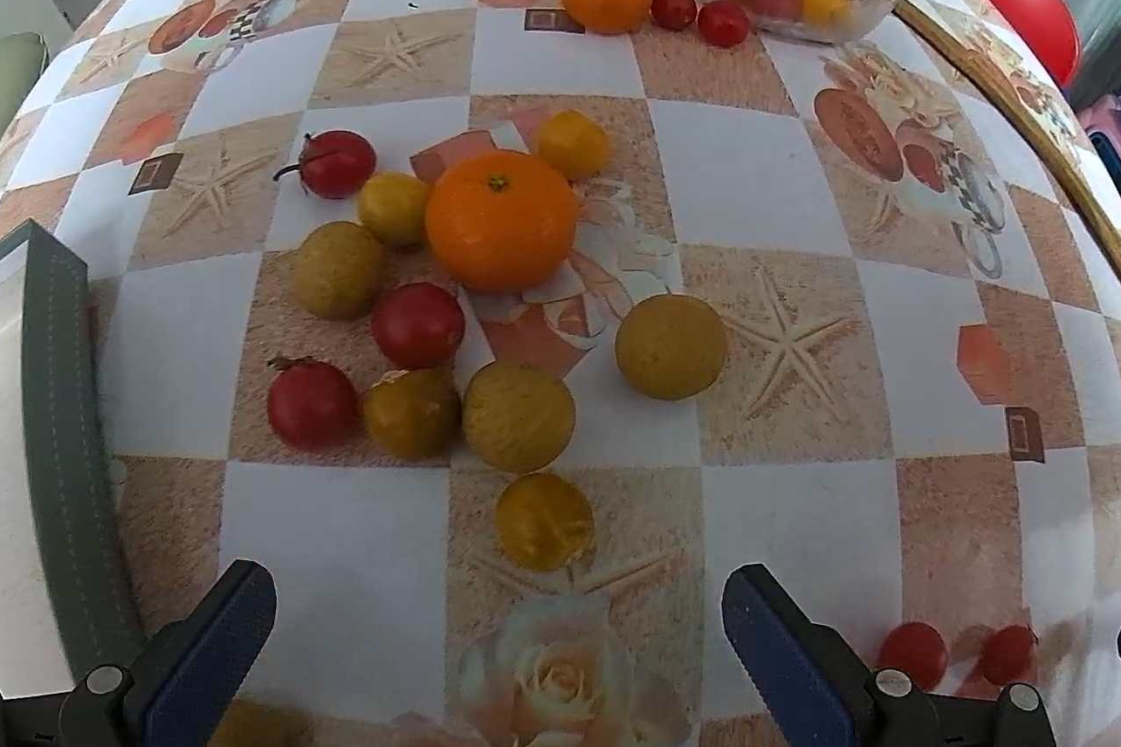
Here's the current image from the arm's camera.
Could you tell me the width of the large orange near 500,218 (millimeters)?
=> 37
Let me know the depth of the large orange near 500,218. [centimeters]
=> 12.0
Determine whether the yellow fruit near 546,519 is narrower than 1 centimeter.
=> No
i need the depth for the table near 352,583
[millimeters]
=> 125
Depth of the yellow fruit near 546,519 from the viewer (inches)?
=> 4.4
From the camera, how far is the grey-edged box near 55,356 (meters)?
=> 0.118
